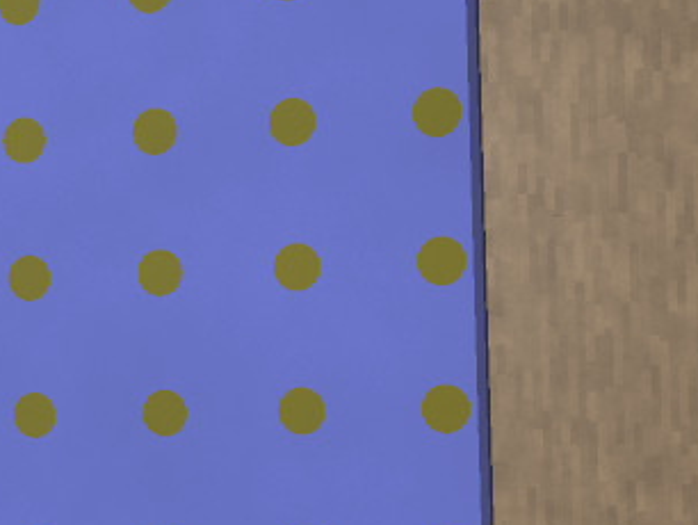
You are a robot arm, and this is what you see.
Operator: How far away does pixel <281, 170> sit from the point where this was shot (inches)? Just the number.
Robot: 8.4
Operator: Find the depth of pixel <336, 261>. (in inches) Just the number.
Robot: 8.3
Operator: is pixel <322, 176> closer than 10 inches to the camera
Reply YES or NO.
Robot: YES
